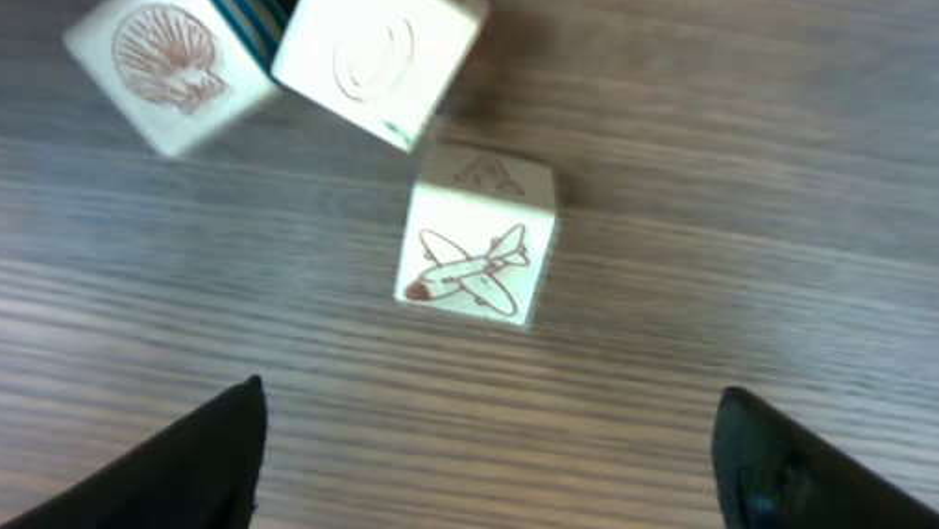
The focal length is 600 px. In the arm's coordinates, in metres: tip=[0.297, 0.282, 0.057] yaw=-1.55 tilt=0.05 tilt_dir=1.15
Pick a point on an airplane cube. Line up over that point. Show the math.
Airplane cube: at (481, 224)
Spot straight below the gripper: (498, 288)
Offset right in the picture ≈ -0.004 m
Offset up in the picture ≈ 0.016 m
Picture right, in the arm's axes = (cos(yaw), sin(yaw)) = (cos(-1.55), sin(-1.55)) = (0.021, -1.000)
Picture up, in the arm's axes = (-sin(yaw), cos(yaw)) = (1.000, 0.021)
Move = offset right · picture right + offset up · picture up = -0.004 · (0.021, -1.000) + 0.016 · (1.000, 0.021) = (0.016, 0.004) m
New position = tip + move = (0.297, 0.282) + (0.016, 0.004) = (0.313, 0.286) m
Distance to move = √(0.016² + 0.004²) = 0.016 m
Already lined up (within 0.02 m)? 0.016 < 0.02, so yes
